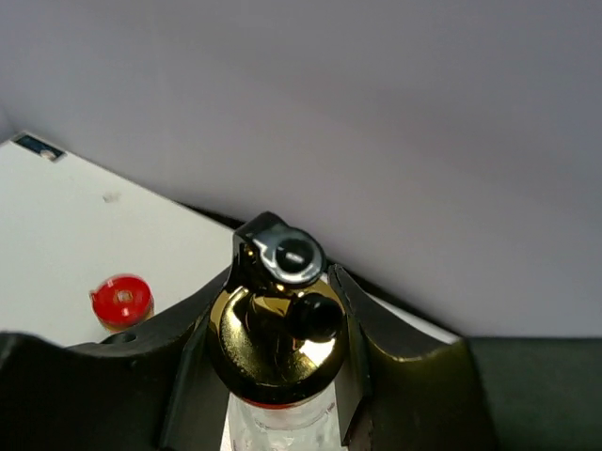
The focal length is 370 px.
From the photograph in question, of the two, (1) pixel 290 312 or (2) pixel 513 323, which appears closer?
(1) pixel 290 312

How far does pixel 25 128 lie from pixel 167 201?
1.186ft

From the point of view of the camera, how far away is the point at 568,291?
50.8 centimetres

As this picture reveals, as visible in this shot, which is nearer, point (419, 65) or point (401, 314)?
point (419, 65)

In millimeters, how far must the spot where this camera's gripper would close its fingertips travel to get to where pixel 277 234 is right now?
53

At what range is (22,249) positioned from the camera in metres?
0.605

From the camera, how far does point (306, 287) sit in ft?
0.313

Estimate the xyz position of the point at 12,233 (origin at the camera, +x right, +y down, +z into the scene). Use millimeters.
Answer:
(-491, 4, 619)

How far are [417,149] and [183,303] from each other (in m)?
0.422

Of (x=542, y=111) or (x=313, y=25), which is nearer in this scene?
(x=542, y=111)

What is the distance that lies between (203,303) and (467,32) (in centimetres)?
38.1

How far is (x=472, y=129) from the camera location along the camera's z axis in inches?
16.36

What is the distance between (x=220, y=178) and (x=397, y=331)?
2.034 ft

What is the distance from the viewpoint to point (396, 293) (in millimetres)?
683

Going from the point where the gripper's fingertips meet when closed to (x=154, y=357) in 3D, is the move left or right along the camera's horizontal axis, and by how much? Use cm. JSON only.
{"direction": "left", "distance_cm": 1.8}

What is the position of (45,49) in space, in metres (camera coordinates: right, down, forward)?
(-0.420, -0.299, 0.598)

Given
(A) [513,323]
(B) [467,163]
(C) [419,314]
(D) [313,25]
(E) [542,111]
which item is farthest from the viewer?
(C) [419,314]

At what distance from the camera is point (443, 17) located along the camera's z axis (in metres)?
0.354

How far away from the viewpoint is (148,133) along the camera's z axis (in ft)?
2.135

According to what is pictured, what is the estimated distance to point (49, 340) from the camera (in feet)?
1.718

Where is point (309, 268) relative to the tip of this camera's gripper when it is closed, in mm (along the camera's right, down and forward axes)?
(8, -7, -56)

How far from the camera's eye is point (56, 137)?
2.455 feet

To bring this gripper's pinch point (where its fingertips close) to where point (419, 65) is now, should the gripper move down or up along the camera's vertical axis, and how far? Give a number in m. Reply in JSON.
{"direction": "up", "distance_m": 0.195}

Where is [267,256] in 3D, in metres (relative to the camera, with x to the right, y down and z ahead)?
(-0.009, 0.007, 0.095)

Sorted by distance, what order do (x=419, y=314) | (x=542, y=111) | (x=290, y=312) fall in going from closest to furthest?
(x=290, y=312) → (x=542, y=111) → (x=419, y=314)

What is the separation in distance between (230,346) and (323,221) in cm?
54.7

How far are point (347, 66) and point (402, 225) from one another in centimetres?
25.2
